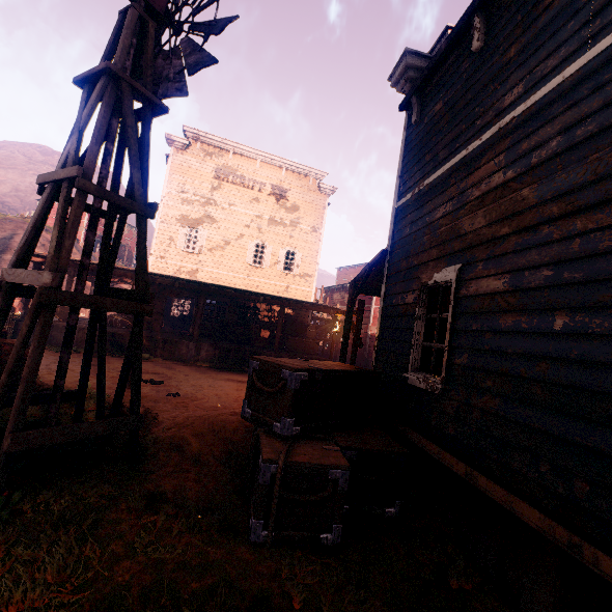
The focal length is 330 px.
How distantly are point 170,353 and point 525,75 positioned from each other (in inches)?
607

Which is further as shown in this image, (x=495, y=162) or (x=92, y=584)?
(x=495, y=162)

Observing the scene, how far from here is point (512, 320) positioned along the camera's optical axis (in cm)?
338

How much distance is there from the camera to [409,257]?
233 inches

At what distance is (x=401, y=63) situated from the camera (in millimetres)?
6930

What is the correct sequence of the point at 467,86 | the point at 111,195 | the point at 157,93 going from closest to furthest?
1. the point at 111,195
2. the point at 467,86
3. the point at 157,93

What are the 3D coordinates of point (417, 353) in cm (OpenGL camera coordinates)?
(172, -73, -514)

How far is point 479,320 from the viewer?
3.86m

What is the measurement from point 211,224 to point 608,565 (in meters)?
20.2

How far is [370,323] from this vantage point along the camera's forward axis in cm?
2557

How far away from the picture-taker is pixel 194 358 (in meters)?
15.6

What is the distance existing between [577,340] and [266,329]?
61.3 ft

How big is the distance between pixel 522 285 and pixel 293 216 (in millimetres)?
19285

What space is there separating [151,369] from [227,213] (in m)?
11.3

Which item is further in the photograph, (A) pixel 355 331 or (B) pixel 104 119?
(A) pixel 355 331

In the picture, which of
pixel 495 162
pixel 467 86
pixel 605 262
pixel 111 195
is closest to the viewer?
pixel 605 262

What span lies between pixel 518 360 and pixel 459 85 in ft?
14.5

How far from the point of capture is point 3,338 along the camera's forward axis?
648 cm

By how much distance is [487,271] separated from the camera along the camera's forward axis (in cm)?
386

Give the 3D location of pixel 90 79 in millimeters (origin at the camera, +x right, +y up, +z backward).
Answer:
(-3054, 3210, -4679)

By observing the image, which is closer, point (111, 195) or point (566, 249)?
point (566, 249)

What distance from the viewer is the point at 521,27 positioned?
13.0ft

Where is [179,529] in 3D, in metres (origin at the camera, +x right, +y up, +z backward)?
(-1.33, -2.36, -3.50)
